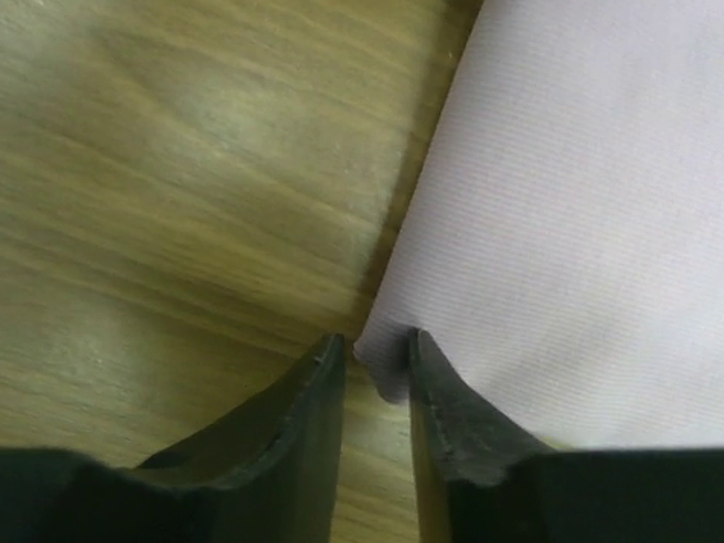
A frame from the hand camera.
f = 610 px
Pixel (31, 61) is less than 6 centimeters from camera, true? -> no
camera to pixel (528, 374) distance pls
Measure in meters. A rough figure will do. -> 0.15 meters
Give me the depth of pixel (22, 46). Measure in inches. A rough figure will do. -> 5 inches
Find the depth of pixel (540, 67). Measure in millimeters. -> 140 millimeters
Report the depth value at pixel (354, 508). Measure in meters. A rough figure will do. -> 0.17 meters
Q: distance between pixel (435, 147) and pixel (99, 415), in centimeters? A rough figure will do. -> 11 centimeters
